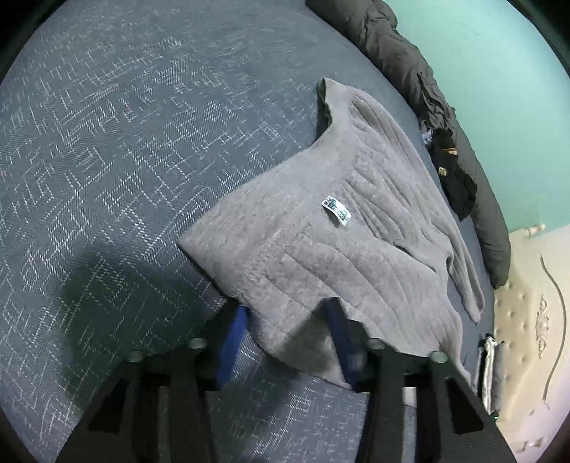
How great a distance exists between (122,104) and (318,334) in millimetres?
193

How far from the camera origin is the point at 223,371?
0.219 ft

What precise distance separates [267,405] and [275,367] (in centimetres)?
2.6

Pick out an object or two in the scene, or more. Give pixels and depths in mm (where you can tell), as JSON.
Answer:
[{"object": "grey knit sweater", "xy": [321, 249], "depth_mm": 138}, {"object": "blue patterned bedspread", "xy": [107, 142]}, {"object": "beige tufted headboard", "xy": [527, 321]}, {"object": "dark grey rolled duvet", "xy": [392, 46]}, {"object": "black garment", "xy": [458, 178], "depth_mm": 563}, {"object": "small white label", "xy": [337, 211], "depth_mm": 158}]

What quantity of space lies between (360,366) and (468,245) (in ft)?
2.995

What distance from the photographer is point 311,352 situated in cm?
12.8

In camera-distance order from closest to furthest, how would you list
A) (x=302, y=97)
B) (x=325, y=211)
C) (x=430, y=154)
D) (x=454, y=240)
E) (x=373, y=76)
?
(x=325, y=211) → (x=302, y=97) → (x=454, y=240) → (x=373, y=76) → (x=430, y=154)

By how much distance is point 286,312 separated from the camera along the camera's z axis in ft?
0.403

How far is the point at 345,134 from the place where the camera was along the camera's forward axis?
0.199 metres

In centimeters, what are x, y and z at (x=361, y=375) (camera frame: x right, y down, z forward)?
(2.7, 4.8, 6.5)

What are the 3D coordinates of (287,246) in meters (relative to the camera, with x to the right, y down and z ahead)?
(0.000, 0.003, 0.127)

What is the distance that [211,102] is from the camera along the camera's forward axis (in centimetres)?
12.9

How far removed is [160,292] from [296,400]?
10.9 centimetres

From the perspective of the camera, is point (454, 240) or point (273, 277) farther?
point (454, 240)

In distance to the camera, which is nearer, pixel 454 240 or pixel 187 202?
pixel 187 202

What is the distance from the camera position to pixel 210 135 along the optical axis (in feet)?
0.407

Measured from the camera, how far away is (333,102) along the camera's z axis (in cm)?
21.1

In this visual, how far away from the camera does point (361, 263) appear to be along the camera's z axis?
0.156 m
